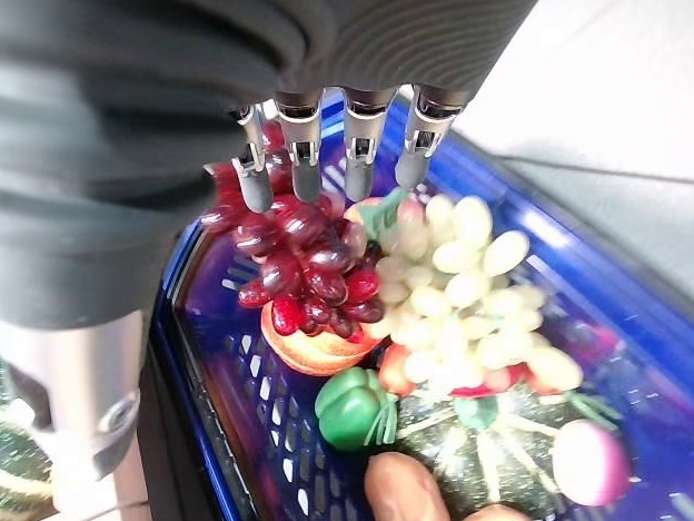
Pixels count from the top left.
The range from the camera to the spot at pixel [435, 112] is 123mm.
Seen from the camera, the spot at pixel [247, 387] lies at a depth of 322mm.
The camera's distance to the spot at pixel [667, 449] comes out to 252mm.
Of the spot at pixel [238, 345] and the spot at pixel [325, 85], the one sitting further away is the spot at pixel [238, 345].
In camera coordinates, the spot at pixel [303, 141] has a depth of 136mm.
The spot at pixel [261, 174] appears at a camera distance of 146mm.
